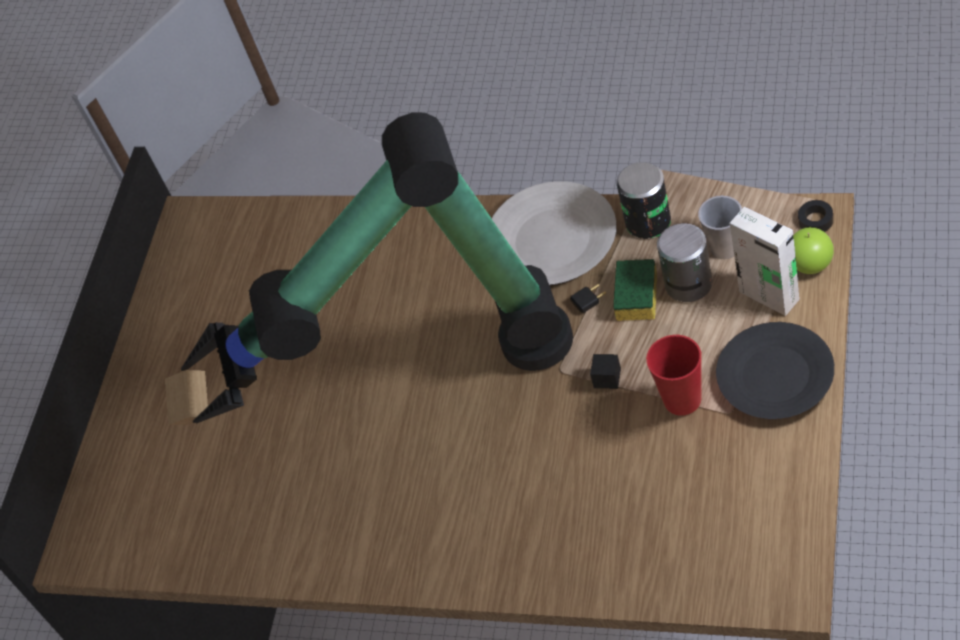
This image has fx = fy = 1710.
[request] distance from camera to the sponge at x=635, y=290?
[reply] 2.63 m
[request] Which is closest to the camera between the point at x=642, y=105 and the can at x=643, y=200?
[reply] the can at x=643, y=200
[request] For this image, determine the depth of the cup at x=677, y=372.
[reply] 2.53 m
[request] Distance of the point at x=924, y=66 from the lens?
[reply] 4.05 m
